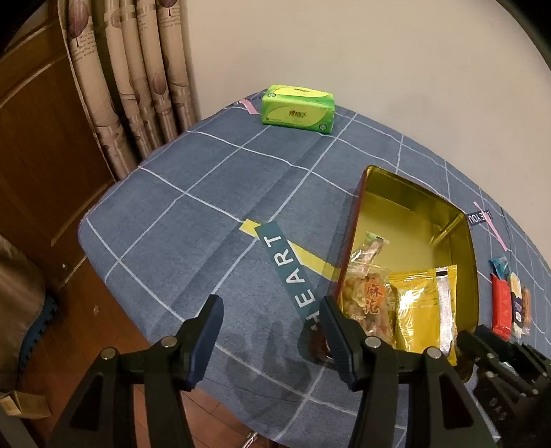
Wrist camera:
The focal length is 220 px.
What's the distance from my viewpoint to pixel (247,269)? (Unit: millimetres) 216
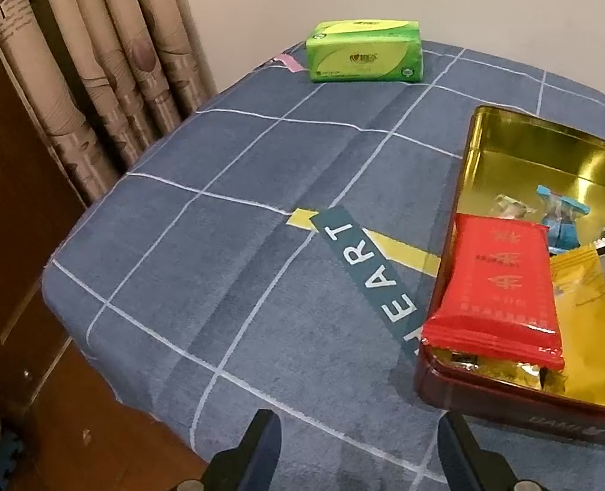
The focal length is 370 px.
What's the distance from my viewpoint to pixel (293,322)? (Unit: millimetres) 218
